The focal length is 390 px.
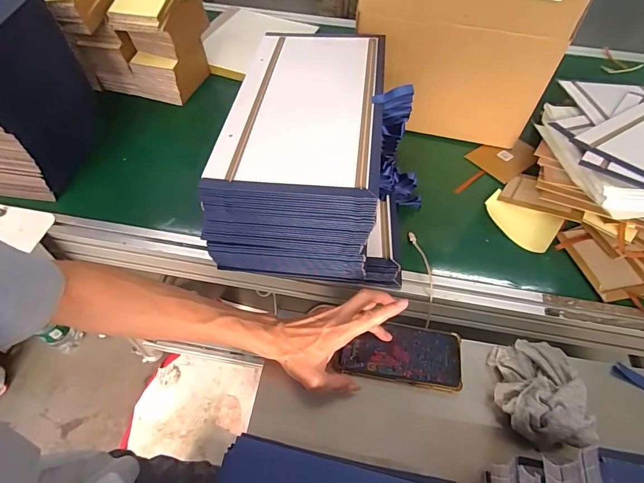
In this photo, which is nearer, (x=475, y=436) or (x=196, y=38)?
(x=475, y=436)

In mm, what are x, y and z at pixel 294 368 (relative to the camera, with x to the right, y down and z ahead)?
(-33, 151, 456)

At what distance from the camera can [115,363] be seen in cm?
122.2

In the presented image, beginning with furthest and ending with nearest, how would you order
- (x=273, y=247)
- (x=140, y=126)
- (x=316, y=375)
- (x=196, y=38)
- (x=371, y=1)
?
(x=196, y=38)
(x=140, y=126)
(x=371, y=1)
(x=273, y=247)
(x=316, y=375)

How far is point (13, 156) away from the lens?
0.626 m

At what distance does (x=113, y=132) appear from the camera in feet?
2.497

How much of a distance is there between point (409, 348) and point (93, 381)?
1097 mm

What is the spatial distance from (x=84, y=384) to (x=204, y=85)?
0.960m

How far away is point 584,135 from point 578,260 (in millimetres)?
231

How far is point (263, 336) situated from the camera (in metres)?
0.463

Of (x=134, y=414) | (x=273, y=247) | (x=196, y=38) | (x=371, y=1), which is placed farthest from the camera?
(x=134, y=414)

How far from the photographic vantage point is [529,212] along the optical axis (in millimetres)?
707

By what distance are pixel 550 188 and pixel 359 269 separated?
428 mm

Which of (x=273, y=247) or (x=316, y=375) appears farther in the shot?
(x=273, y=247)

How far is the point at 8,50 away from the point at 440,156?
0.765m

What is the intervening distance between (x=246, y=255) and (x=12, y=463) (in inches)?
11.82

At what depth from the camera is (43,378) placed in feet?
3.833

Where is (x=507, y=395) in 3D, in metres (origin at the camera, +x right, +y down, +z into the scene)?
(0.231, 0.192, 0.481)

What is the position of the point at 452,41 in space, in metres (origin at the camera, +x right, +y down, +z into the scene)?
(0.231, -0.353, 0.679)

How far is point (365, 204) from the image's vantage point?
44.0 centimetres

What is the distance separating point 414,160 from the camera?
0.779m

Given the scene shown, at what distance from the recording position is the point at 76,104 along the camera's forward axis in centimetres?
72.3
